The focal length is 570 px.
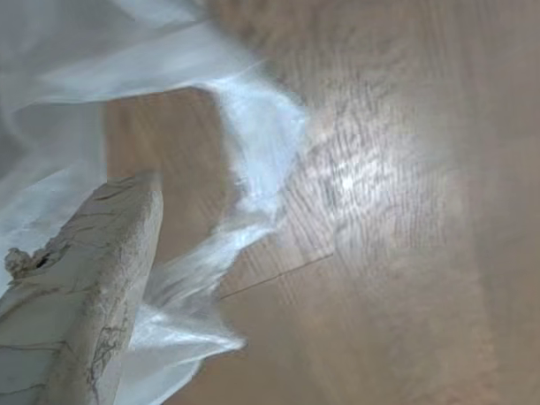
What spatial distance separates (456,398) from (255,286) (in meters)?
0.337

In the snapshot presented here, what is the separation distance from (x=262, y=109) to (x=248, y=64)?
4.2cm

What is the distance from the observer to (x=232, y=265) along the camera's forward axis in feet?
1.867

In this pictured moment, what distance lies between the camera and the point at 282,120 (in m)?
0.492

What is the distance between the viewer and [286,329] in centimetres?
62.7

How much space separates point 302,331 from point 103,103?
31.9 cm

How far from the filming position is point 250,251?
1.845 ft

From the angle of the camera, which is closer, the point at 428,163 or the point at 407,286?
the point at 428,163

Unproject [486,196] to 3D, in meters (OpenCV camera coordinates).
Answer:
(0.217, -0.005, 0.556)

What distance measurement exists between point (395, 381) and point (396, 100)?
0.370 m

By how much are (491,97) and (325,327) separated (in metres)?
0.301

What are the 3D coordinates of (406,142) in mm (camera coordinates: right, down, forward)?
(126, -54, 521)

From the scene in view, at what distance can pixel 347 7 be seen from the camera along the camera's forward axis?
1.445 ft

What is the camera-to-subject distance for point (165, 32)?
425mm

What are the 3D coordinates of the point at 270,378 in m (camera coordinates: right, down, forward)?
(0.001, 0.207, 0.666)

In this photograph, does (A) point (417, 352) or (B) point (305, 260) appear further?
(A) point (417, 352)

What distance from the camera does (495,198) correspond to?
55.7 cm

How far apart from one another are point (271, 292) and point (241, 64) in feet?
0.810

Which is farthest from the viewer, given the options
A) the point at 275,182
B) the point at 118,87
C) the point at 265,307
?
the point at 265,307

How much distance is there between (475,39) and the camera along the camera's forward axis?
18.56 inches

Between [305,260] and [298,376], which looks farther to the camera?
[298,376]

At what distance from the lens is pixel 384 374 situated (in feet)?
2.237

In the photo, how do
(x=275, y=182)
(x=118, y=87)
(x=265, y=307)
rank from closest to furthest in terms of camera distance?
(x=118, y=87)
(x=275, y=182)
(x=265, y=307)
